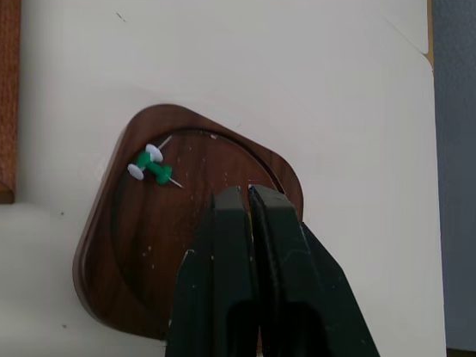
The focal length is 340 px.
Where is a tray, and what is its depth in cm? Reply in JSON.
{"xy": [115, 253], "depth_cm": 11.7}
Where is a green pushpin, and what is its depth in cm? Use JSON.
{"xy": [156, 170], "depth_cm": 13.3}
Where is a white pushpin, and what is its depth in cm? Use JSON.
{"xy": [137, 171], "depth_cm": 12.8}
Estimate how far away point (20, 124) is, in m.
0.118
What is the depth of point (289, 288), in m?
0.059
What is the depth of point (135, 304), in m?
0.116
